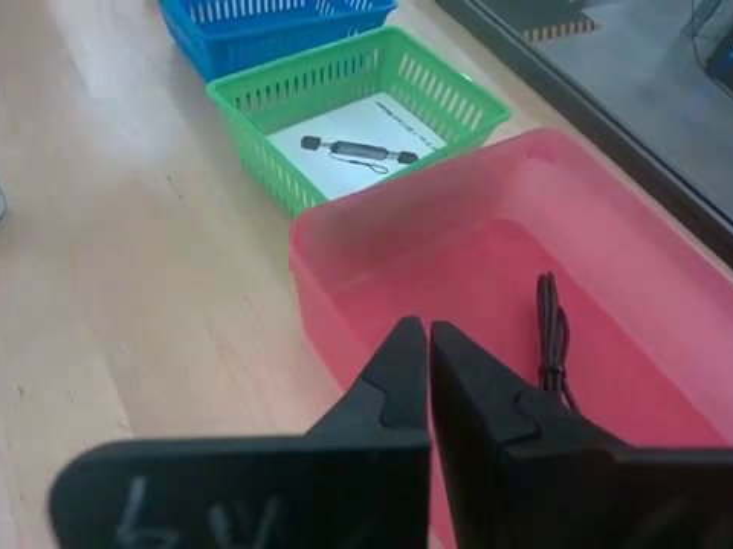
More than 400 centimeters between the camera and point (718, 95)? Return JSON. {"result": false}
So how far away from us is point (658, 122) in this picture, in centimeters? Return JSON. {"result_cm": 197.1}
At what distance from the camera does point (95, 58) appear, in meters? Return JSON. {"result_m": 0.360}
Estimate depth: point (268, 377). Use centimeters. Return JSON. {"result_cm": 24.2}
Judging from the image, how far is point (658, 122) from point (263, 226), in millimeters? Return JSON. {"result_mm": 2180}
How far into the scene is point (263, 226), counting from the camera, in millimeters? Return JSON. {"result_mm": 296}
